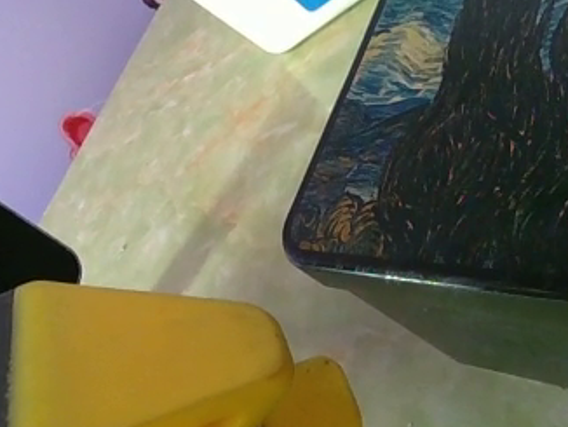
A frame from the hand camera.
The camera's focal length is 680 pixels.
Q1. Based on this photo, what's the distance between pixel [37, 190] and pixel [152, 13]?
a: 4.3 cm
b: 23.3 cm
c: 13.2 cm
d: 7.5 cm
A1. b: 23.3 cm

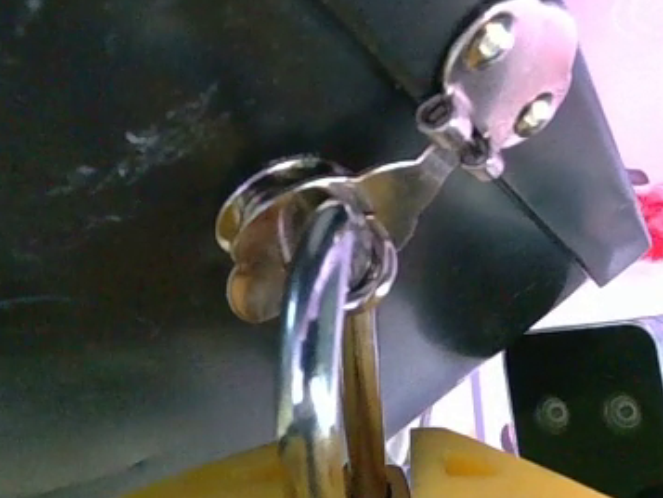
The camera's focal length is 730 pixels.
Q2. Based on this photo, what's the distance between pixel [114, 112] and pixel [413, 30]?
a: 0.3 cm
b: 2.6 cm
c: 1.3 cm
d: 0.6 cm
A2. b: 2.6 cm

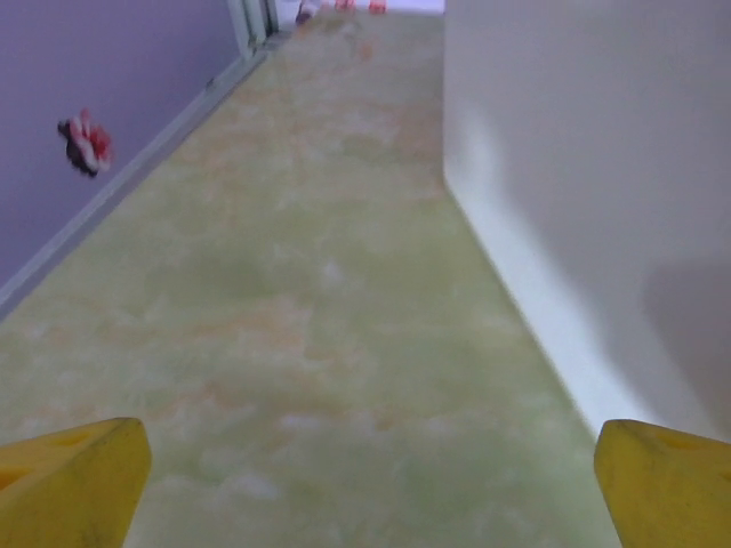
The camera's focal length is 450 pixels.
Q3. Based on this photo, what's the distance between pixel [218, 317] and pixel [289, 249]?
a: 3.1 cm
b: 4.8 cm
c: 7.2 cm
d: 2.1 cm
A3. b: 4.8 cm

